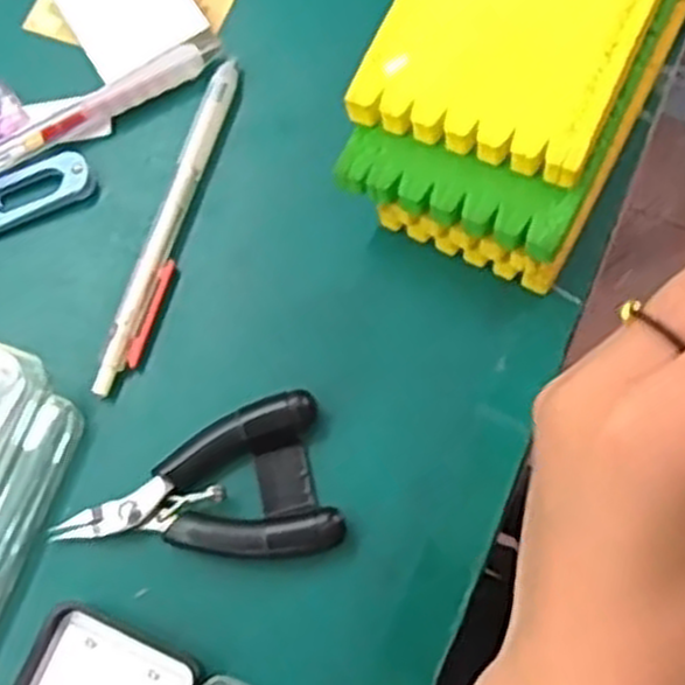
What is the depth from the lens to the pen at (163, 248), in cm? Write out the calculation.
Edges: (233, 59), (98, 398)
True span across the line of sight: about 13.7 cm
Apparent span = sqrt((233 - 98)^2 + (398 - 59)^2) = 365 px
Focal length: about 930 px
Depth = focal length * true span / apparent span = 930 * 13.7 / 365 = 34.9 cm
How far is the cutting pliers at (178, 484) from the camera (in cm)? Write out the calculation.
Edges: (49, 536), (312, 474)
True span across the line of sight: about 9.1 cm
Apparent span = sqrt((312 - 49)^2 + (536 - 474)^2) = 270 px
Depth = focal length * true span / apparent span = 930 * 9.1 / 270 = 31.3 cm
